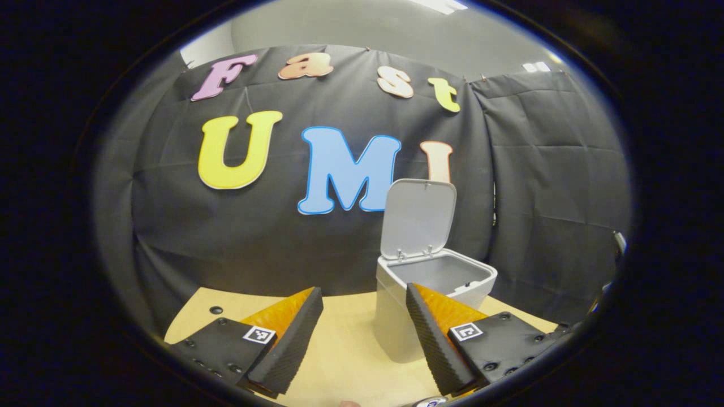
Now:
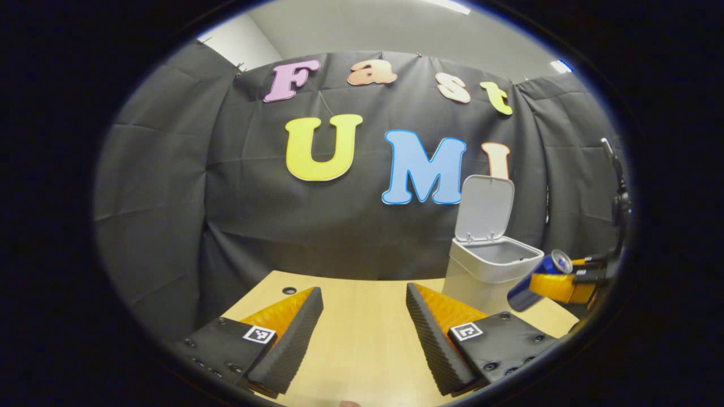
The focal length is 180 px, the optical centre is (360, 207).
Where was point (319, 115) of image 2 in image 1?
[238, 113]
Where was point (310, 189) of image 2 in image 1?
[222, 199]
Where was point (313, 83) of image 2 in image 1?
[243, 79]
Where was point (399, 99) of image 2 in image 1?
[329, 93]
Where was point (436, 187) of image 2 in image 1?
[364, 192]
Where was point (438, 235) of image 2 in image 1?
[369, 247]
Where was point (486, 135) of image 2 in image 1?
[426, 133]
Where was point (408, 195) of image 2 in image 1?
[329, 203]
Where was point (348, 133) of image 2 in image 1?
[264, 132]
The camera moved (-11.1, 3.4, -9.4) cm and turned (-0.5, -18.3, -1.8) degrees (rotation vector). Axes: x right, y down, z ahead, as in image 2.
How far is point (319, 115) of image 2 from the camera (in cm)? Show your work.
In image 1: (238, 113)
Lens distortion: too large to triangulate
Depth ≈ 75.6 cm
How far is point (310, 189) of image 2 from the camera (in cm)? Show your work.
In image 1: (222, 199)
Lens distortion: too large to triangulate
Depth ≈ 77.6 cm
